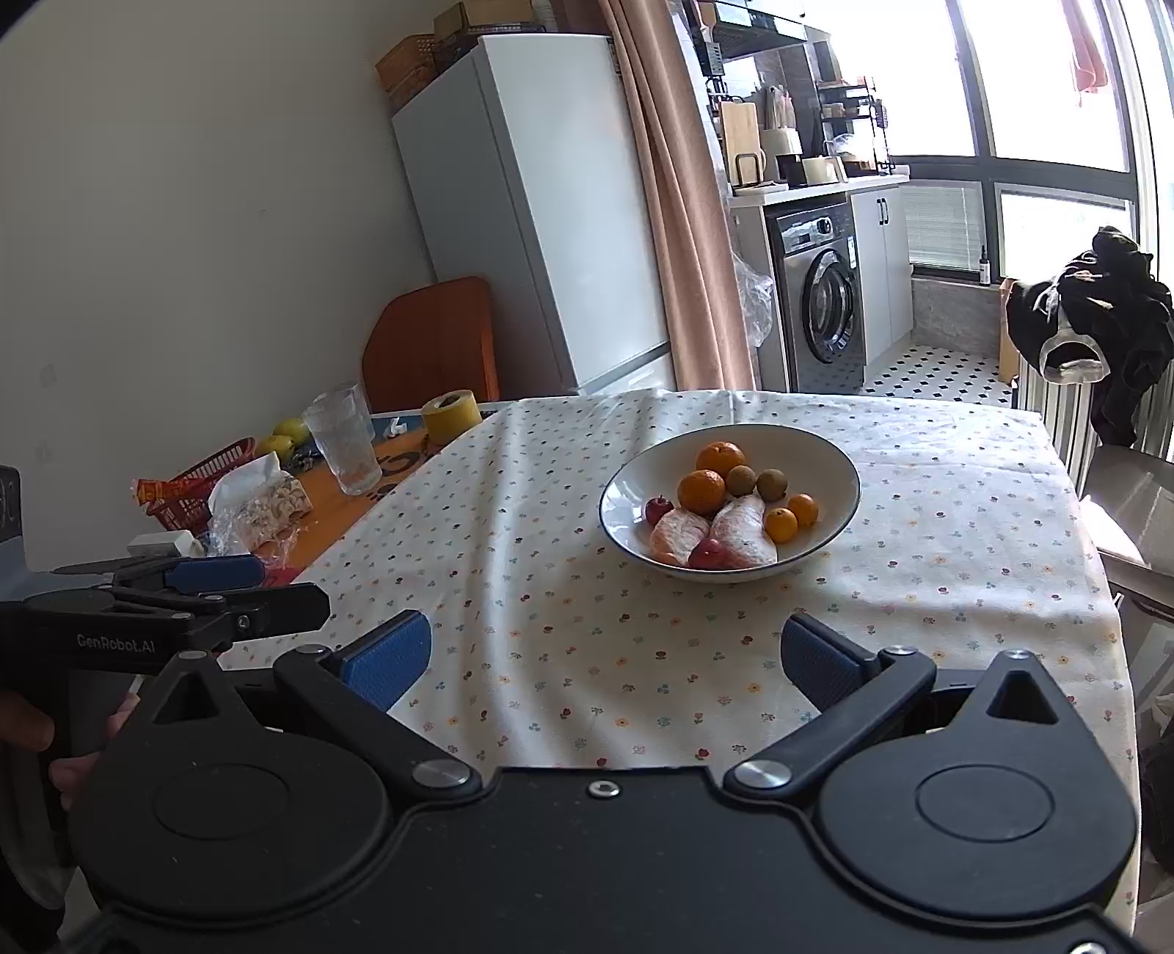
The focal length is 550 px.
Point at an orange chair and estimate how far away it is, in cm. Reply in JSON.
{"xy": [434, 344], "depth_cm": 131.2}
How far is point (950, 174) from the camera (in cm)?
192.6
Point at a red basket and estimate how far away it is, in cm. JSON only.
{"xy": [197, 483], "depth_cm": 67.2}
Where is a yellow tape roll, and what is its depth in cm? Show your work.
Pixel: (451, 414)
Edge pixels: (426, 428), (476, 403)
Apparent size = sqrt((476 - 426)^2 + (428 - 403)^2) = 56 px
Real size ≈ 7.7 cm
Distance = focal length * real size / apparent size = 550 * 7.7 / 56 = 75.6 cm
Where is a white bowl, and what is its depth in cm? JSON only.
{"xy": [815, 456], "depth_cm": 43.4}
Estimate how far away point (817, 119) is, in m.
2.17
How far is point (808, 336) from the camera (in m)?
1.76
